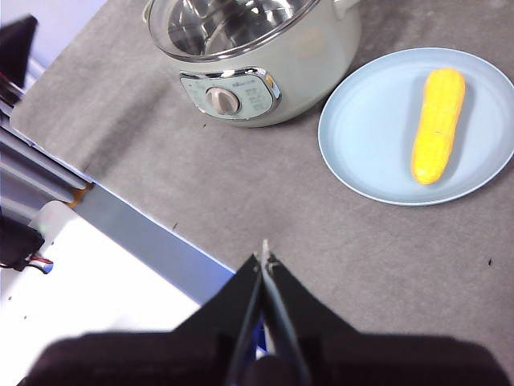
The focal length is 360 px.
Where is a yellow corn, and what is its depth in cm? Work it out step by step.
Pixel: (445, 86)
Edge pixels: (419, 123), (454, 129)
Apparent size = √((454 − 419)² + (129 − 123)²) = 36 px
Actual size ≈ 3.4 cm
Distance from the camera = focal length × actual size ÷ apparent size = 360 × 3.4 ÷ 36 = 34.0 cm
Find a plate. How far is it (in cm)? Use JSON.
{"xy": [370, 116], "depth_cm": 42.6}
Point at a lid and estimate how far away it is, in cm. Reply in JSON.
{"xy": [193, 30], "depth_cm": 47.4}
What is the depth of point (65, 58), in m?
0.760
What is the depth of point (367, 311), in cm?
33.8
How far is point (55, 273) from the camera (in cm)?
50.1
